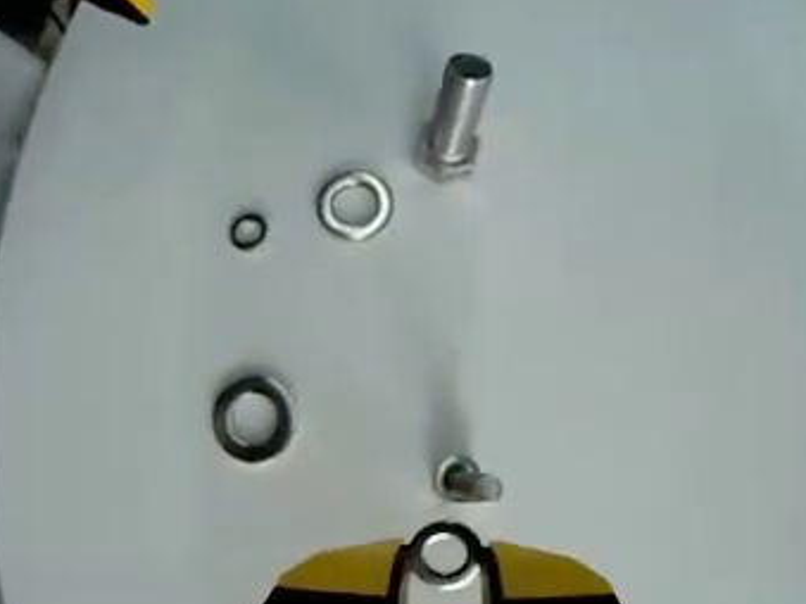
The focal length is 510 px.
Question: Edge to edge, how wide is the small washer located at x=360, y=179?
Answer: About 33 mm

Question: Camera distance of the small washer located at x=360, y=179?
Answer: About 229 mm

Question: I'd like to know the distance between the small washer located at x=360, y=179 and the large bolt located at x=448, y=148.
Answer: About 44 mm

